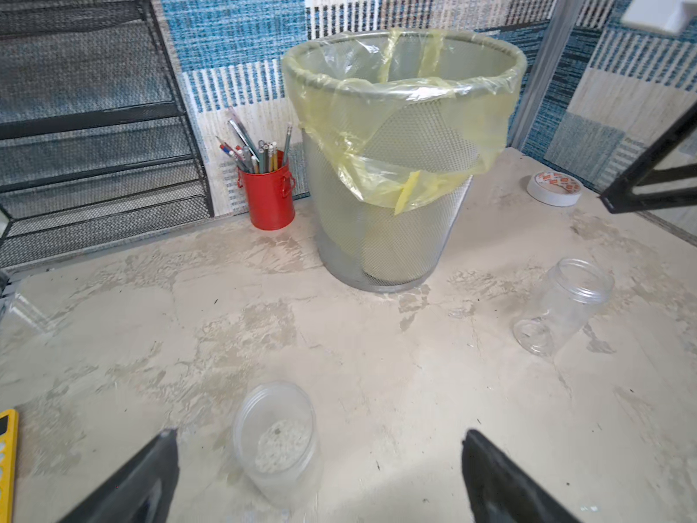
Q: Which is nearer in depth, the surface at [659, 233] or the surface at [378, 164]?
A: the surface at [378, 164]
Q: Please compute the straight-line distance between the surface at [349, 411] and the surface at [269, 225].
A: 32.8 centimeters
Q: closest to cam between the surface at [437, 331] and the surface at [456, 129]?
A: the surface at [456, 129]
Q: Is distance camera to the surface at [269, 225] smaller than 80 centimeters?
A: yep
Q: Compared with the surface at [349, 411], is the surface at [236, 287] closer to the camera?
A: nope
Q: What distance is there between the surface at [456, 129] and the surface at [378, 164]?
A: 7.6 centimeters
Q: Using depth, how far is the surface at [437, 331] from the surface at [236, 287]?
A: 30.2 centimeters
